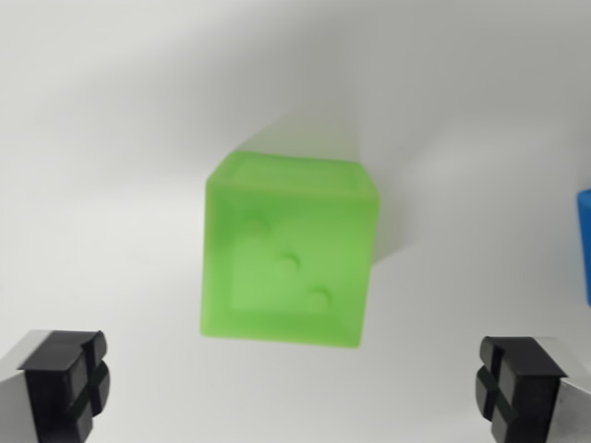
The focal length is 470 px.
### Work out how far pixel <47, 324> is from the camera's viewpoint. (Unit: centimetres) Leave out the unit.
21.6

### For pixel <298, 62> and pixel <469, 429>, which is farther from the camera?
pixel <469, 429>

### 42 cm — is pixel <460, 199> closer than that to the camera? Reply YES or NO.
YES

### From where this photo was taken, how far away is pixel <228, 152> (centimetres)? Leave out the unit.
19.2

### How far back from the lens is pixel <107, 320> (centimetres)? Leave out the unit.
21.5

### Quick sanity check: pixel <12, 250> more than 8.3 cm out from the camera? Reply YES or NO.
YES

